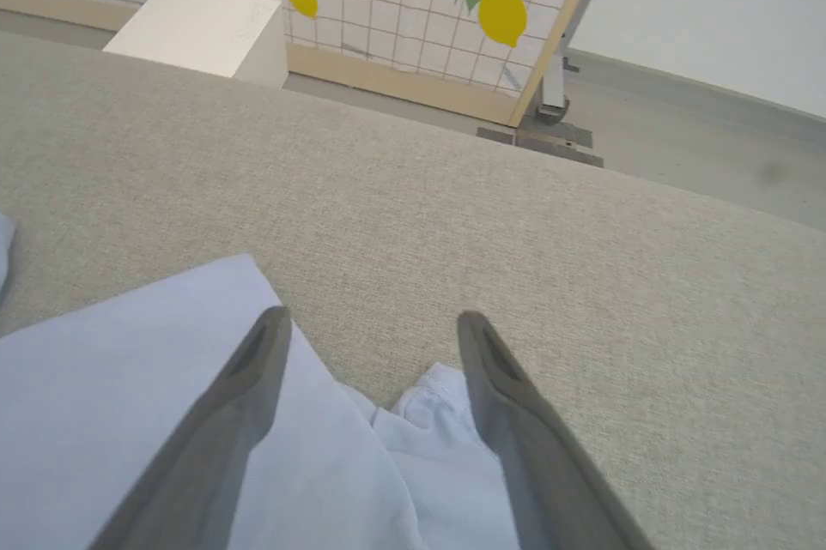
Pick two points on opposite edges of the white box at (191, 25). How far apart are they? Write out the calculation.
Real size ≈ 23.3 cm
Endpoints: (135, 13), (284, 45)
Apparent size = √((284 − 135)² + (45 − 13)²) = 152 px
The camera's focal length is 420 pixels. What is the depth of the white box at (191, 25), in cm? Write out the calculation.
Depth = focal length × real size / apparent size = 420 × 23.3 / 152 = 64.4 cm
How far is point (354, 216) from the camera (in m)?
0.255
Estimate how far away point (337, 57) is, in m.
0.728
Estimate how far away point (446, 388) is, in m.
0.209
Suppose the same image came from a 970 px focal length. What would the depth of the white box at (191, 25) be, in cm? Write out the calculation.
Depth = focal length × real size / apparent size = 970 × 23.3 / 152 = 148.7 cm
